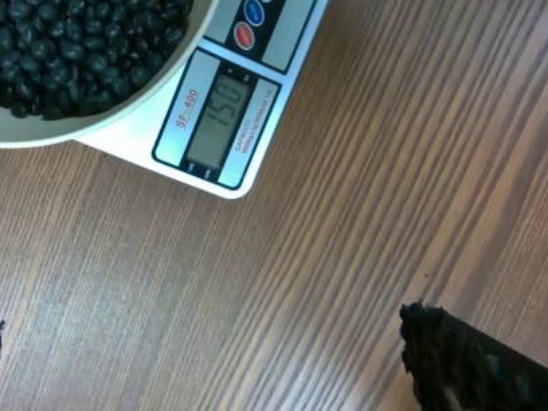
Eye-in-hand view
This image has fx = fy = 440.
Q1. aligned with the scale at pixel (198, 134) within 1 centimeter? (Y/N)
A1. N

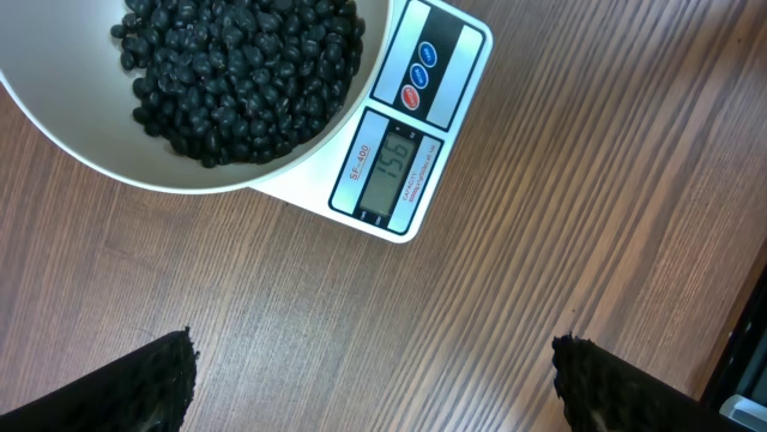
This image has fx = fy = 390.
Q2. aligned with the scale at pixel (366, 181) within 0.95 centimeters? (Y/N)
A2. N

